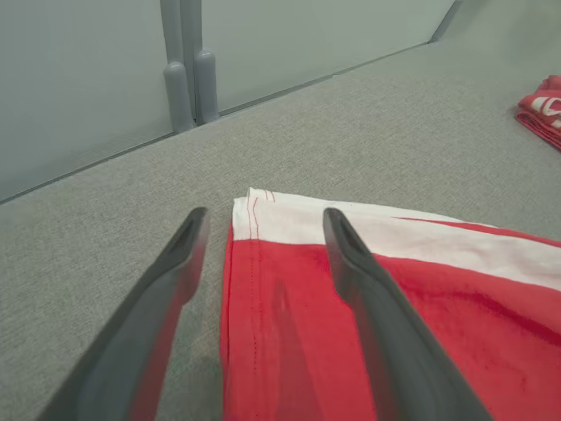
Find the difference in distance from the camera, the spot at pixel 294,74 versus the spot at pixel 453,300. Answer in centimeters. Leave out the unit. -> 51.3
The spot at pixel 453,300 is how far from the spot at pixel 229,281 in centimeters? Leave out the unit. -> 13.8
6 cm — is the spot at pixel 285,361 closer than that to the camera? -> no
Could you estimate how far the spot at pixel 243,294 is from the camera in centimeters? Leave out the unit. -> 16.8
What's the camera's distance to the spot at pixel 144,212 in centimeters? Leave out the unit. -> 19.5
